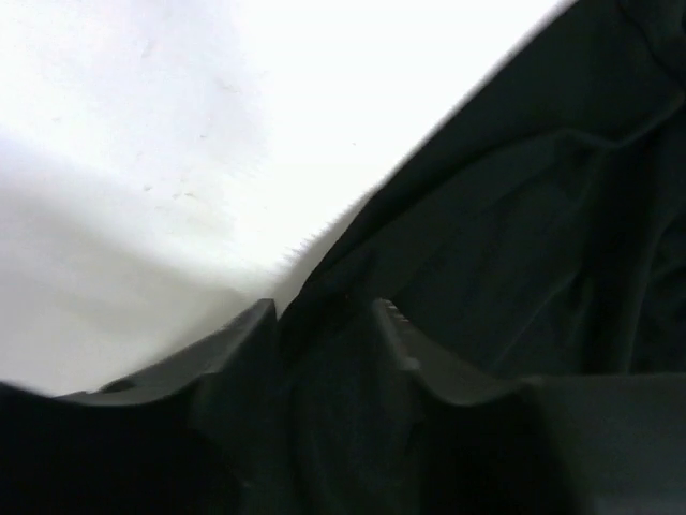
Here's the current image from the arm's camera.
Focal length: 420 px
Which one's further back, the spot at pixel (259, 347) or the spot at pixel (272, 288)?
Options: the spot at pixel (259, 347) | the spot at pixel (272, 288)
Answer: the spot at pixel (272, 288)
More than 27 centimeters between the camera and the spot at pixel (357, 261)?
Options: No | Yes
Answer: No
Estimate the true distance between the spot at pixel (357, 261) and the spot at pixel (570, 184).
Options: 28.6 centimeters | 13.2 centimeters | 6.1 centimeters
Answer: 13.2 centimeters
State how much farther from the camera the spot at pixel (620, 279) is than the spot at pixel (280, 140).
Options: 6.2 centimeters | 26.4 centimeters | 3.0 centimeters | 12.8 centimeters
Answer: 6.2 centimeters
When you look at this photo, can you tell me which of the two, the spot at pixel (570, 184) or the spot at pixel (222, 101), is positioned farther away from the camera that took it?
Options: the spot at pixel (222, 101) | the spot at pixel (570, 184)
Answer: the spot at pixel (570, 184)
